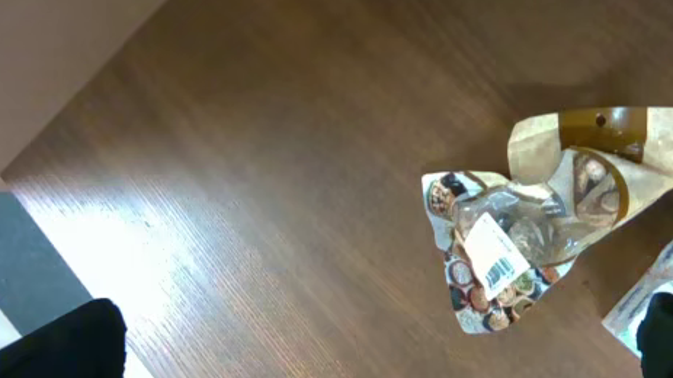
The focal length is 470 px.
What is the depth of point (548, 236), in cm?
33.5
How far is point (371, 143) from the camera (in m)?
0.427
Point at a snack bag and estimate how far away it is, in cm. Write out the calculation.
Pixel: (601, 157)
Edge pixels: (527, 120), (595, 242)
Size in the image = √((595 - 527)² + (242 - 120)²) = 140 px
Real size ≈ 10.6 cm
Depth = focal length · real size / size in the image = 470 · 10.6 / 140 = 35.6 cm
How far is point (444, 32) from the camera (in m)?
0.436
